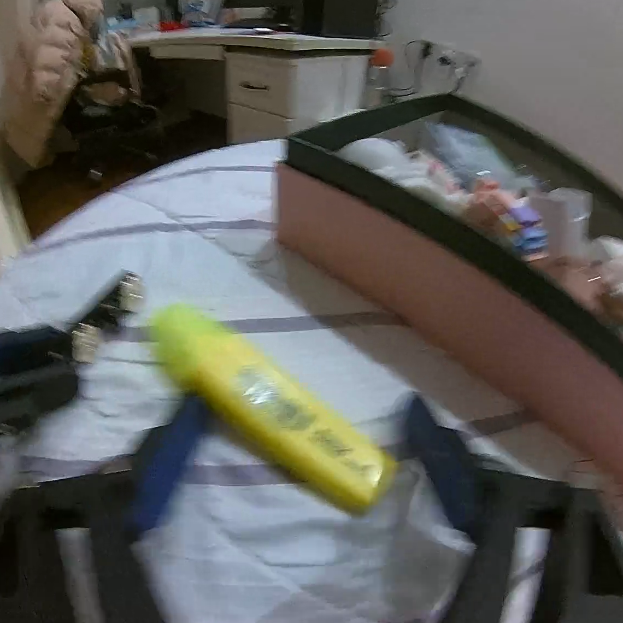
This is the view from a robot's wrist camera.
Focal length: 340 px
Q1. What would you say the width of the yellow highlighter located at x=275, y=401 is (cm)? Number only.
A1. 3

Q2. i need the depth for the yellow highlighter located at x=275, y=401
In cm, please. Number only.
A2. 11

